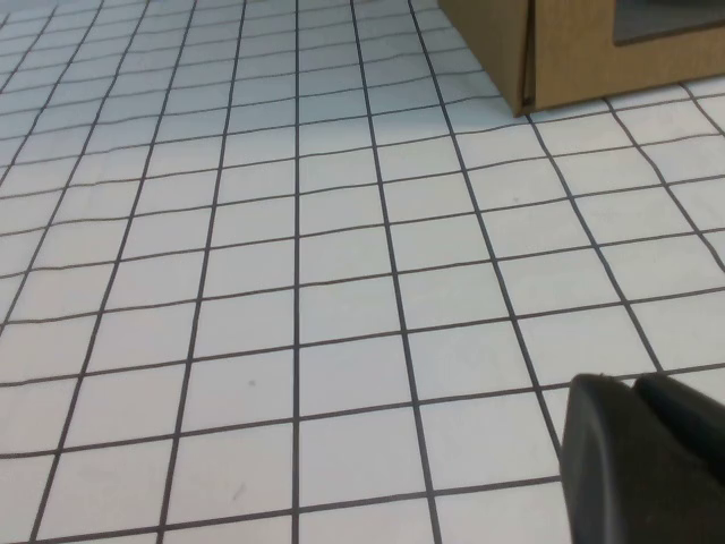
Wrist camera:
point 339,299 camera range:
33 cm
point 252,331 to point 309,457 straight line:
8 cm
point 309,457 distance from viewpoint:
27 cm
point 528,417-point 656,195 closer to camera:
Point 528,417
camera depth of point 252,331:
32 cm
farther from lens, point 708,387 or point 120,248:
Point 120,248
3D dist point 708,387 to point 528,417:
7 cm
